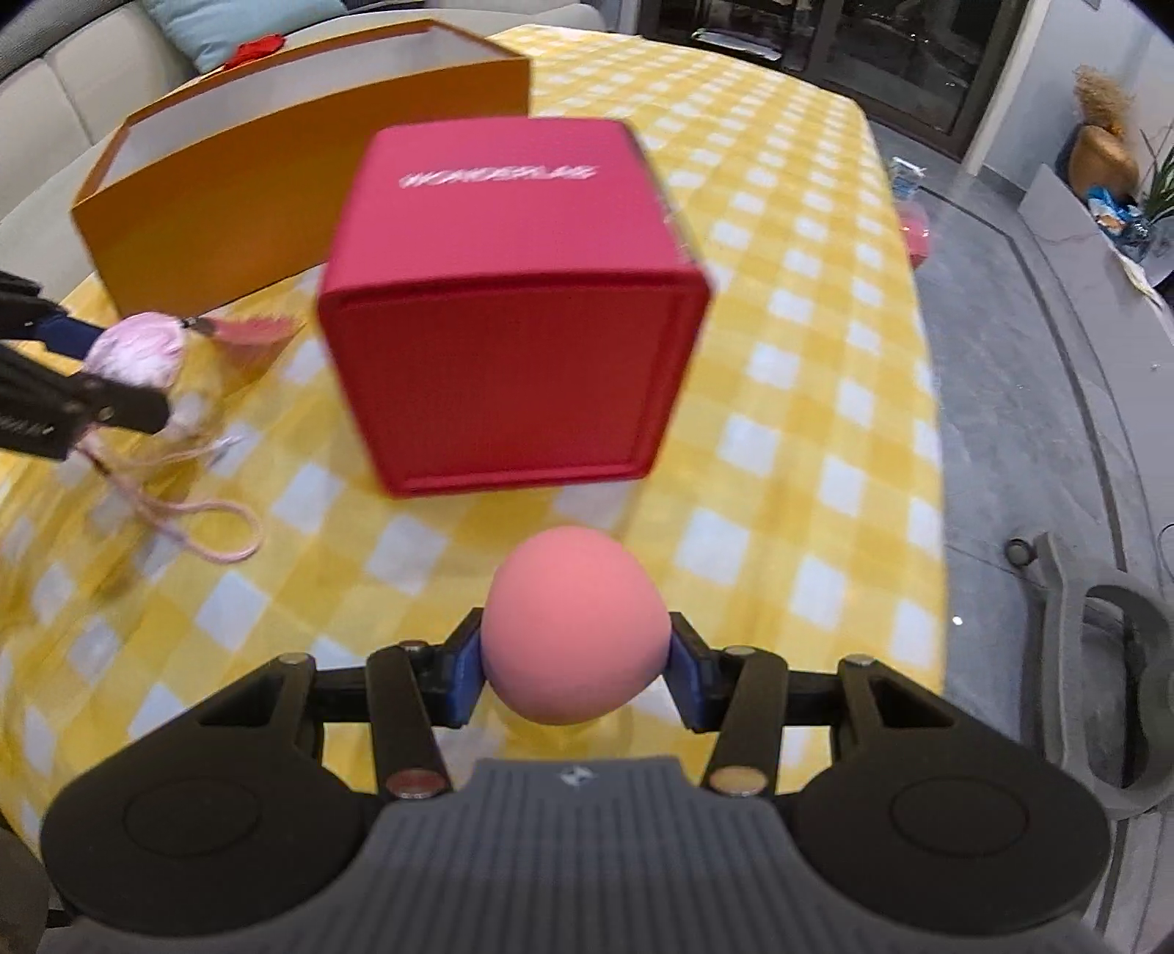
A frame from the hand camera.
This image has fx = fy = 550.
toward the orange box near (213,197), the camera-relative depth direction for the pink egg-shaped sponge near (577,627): farther
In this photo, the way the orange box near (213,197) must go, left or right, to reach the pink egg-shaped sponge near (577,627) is right.
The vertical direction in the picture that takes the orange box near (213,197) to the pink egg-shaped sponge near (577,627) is down.
